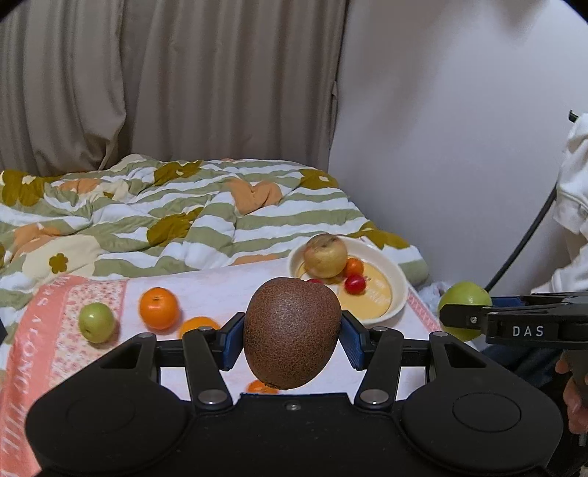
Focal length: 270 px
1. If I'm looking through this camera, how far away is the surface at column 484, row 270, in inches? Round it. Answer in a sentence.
From the lens, the surface at column 484, row 270 is about 28in away.
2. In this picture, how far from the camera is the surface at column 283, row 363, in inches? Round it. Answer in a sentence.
The distance from the camera to the surface at column 283, row 363 is 5in.
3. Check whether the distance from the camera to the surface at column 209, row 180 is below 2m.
yep
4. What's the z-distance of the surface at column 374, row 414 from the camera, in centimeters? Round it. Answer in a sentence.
From where the picture was taken, the surface at column 374, row 414 is about 6cm away.
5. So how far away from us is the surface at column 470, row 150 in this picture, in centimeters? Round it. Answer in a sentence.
Looking through the camera, the surface at column 470, row 150 is about 68cm away.
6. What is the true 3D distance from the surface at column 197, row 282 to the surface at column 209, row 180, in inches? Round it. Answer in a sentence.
Between the surface at column 197, row 282 and the surface at column 209, row 180, the distance is 30in.
